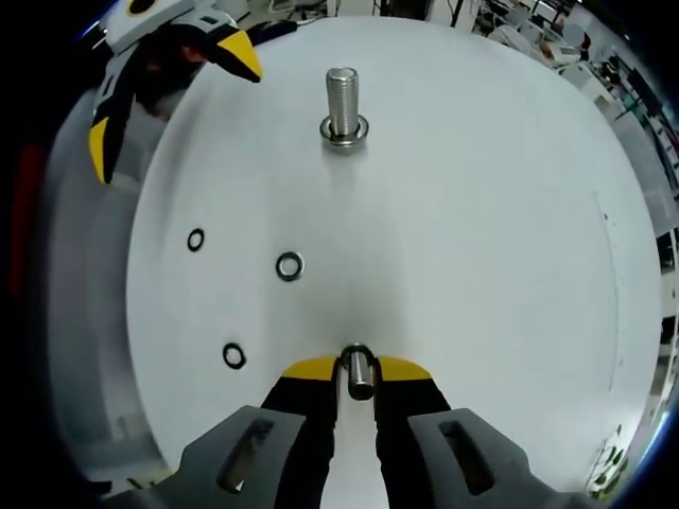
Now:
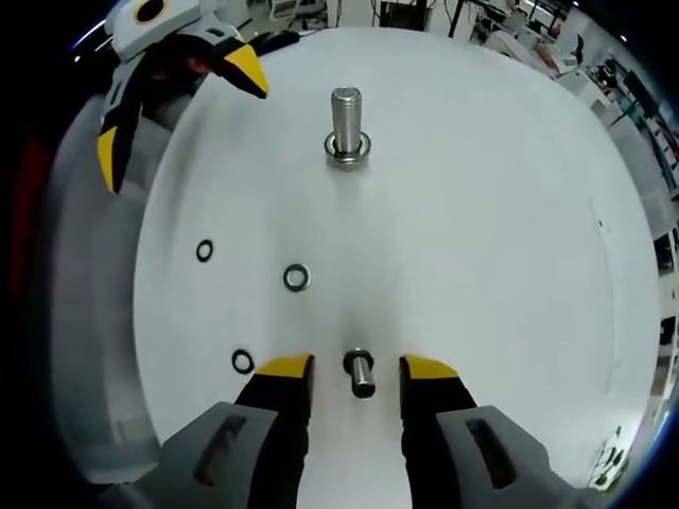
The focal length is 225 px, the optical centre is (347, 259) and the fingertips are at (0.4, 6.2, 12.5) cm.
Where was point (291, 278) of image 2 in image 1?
[284, 267]
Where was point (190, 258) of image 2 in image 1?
[182, 247]
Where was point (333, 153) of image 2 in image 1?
[329, 136]
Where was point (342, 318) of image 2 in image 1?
[337, 309]
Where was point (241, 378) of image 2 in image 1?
[232, 372]
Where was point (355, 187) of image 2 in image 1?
[352, 172]
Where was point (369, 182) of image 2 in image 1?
[366, 167]
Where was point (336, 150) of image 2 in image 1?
[332, 133]
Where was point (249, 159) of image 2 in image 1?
[243, 145]
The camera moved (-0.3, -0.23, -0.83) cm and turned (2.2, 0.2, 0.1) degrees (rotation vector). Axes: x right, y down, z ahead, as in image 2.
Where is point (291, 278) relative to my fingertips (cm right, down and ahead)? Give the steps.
Match in image 1: (284, 267)
Lens distortion: small
Corrected for the turn = (284, 267) rotated by (-2.2, -0.2, -0.1) degrees = (283, 276)
Shift in x = 283 - 291 = -8 px, too small to triangulate
Depth ≈ 15.2 cm
Right of the camera = (x - centre x) × depth / focal length = (291 - 347) × 15.2 / 225 = -3.8 cm
Down from the camera = (y - centre y) × depth / focal length = (278 - 259) × 15.2 / 225 = 1.3 cm
Offset = (right, down, depth) - fingertips = (-3.8, 1.3, 15.2) - (0.4, 6.2, 12.5) = (-4.2, -4.9, 2.7) cm
Between the fingers? no
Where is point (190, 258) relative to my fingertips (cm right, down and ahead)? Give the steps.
Match in image 1: (182, 247)
Lens distortion: too large to triangulate
Depth ≈ 15.9 cm
Right of the camera ≈ -13.4 cm
Down from the camera ≈ -0.1 cm
Offset = (right, down, depth) - fingertips = (-13.4, -0.1, 15.9) - (0.4, 6.2, 12.5) = (-13.8, -6.3, 3.4) cm
Between the fingers? no
